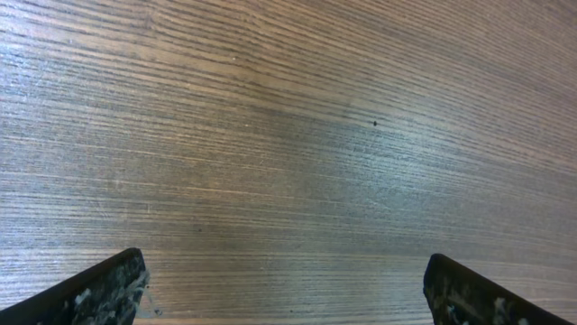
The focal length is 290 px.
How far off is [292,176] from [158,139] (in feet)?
0.230

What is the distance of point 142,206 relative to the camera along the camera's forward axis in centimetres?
13.9

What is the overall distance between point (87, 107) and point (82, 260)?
71mm

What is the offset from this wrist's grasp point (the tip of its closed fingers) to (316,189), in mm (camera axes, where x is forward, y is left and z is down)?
(72, -17, -19)

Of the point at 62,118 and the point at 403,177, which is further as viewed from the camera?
the point at 403,177

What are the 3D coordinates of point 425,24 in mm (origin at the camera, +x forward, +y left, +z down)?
(166, -78, -79)

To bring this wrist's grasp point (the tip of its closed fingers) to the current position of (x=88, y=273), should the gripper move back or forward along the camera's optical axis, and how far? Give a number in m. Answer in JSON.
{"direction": "back", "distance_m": 0.023}

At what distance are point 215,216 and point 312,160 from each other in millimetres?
60

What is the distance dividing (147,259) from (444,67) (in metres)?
0.199

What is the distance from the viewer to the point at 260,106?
0.146 meters

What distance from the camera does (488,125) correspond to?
0.200 meters

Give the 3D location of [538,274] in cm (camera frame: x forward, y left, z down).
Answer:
(26.1, -22.5, 10.0)

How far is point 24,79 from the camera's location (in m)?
0.114

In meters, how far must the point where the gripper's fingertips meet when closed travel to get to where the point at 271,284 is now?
0.086

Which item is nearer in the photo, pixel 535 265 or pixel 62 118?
pixel 62 118

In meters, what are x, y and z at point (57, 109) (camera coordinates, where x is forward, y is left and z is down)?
(0.120, 0.096, -0.022)

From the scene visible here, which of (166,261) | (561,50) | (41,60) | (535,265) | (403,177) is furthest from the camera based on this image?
(535,265)

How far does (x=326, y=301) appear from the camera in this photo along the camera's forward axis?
0.619 ft

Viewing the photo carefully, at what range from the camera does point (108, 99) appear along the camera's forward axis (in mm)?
125

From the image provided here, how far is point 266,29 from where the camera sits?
0.457ft

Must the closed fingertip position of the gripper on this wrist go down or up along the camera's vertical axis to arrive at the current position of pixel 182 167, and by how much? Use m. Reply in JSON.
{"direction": "up", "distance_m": 0.032}

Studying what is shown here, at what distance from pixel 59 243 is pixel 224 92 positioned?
10.1cm

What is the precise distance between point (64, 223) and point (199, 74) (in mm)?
90

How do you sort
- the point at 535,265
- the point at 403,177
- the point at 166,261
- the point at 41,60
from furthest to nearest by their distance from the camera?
the point at 535,265, the point at 403,177, the point at 166,261, the point at 41,60

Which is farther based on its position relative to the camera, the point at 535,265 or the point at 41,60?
the point at 535,265

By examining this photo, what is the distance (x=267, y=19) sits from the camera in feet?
0.453

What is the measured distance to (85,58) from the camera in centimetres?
11.9
